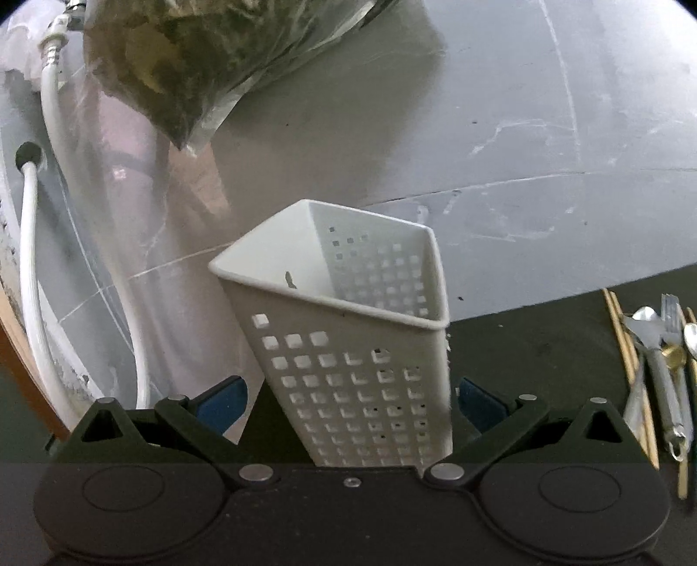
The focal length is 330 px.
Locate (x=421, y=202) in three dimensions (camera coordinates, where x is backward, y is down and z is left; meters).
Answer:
(-0.292, -0.087, -0.060)

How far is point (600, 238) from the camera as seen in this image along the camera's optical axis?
28.9 cm

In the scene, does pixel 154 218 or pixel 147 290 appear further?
pixel 147 290

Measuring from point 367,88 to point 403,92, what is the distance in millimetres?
32

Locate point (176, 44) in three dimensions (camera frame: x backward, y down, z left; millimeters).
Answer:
(-117, -138, 99)

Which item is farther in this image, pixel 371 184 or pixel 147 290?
pixel 147 290

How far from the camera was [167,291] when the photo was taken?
358mm

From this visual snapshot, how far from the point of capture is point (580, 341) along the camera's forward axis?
0.26 meters

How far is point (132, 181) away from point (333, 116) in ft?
0.80

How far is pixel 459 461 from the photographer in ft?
0.20

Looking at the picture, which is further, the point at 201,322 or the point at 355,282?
the point at 201,322

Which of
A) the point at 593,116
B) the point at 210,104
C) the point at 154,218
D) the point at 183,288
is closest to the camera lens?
the point at 210,104

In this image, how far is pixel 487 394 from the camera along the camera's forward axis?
107 millimetres

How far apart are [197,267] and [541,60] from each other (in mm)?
430

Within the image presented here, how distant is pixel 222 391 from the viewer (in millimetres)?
112

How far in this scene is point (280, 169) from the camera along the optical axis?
0.940 ft

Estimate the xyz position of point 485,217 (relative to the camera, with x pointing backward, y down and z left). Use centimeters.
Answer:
(-29.3, -7.5, -12.5)

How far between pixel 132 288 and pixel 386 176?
348 millimetres

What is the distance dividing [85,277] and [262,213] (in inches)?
11.63

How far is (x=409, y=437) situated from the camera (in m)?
0.13

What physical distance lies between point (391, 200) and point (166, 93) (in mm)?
214

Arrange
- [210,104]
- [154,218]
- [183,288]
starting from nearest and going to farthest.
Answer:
1. [210,104]
2. [154,218]
3. [183,288]

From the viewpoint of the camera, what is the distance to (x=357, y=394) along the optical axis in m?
0.12
